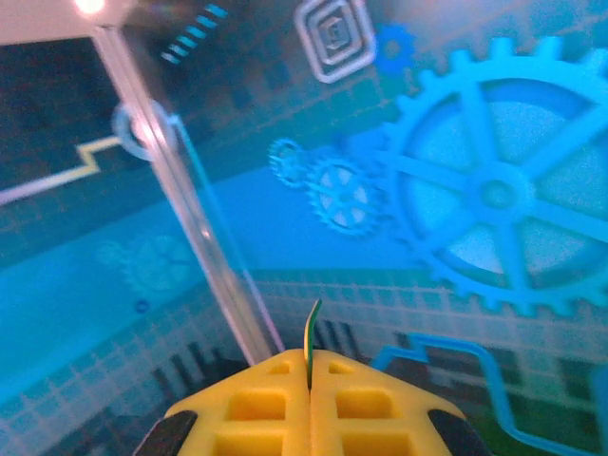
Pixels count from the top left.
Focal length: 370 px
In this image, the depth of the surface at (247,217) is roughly 0.702m.
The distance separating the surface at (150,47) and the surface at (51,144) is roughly 0.247m.
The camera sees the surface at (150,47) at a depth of 0.667m.
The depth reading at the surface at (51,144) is 0.650m.
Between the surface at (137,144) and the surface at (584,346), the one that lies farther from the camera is the surface at (137,144).
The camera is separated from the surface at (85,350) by 0.666m.
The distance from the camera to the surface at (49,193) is 0.645m.
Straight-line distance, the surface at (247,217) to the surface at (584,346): 0.532m.
